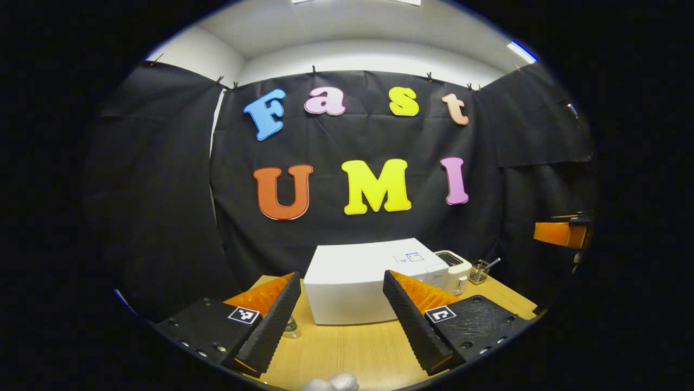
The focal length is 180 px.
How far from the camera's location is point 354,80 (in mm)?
817

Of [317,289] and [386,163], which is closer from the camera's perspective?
[317,289]

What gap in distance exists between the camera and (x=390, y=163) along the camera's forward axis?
0.847 m

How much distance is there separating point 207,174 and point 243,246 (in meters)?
0.466

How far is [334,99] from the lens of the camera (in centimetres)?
81.3

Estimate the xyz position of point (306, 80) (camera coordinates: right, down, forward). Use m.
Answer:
(-0.232, -0.808, 0.799)

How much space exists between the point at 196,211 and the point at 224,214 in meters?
0.167

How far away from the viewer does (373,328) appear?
15.29 inches

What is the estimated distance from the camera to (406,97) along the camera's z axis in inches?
32.85

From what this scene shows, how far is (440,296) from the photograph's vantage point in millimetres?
85

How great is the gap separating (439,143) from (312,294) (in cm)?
99.1

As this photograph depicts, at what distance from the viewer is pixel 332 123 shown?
0.813 metres

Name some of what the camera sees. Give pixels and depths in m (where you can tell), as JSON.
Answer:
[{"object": "wire utensil basket", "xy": [479, 272]}, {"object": "white microwave", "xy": [352, 280], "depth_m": 0.374}, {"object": "clear bottle", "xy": [291, 327]}, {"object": "wooden table", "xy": [358, 350]}]

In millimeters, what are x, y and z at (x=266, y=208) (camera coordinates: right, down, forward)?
(-381, 58, 785)

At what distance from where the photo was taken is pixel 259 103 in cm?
75.8

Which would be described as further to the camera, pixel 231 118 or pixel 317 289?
pixel 231 118

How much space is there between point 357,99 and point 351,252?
0.879m

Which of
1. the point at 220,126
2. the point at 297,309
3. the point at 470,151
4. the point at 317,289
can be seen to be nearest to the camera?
the point at 317,289
